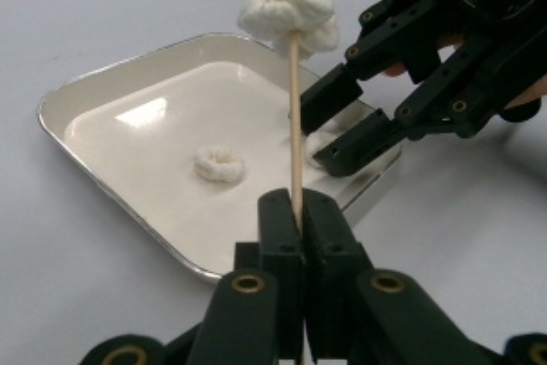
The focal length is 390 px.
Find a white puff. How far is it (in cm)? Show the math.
Location: (218, 162)
Edge pixels: (194, 161), (242, 166)
Size in pixels = sqrt((242 - 194)**2 + (166 - 161)**2) = 48 px
Actual size ~ 2.3 cm
Depth = focal length * actual size / size in pixels = 390 * 2.3 / 48 = 18.7 cm
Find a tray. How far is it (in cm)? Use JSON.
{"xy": [191, 96], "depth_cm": 23.9}
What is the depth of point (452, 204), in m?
0.215
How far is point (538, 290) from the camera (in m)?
0.184
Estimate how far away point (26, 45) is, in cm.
25.2
